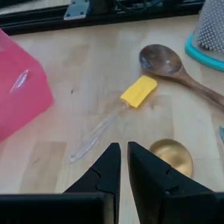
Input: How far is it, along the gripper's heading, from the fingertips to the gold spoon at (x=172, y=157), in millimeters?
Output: 81
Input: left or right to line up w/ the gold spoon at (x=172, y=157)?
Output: right
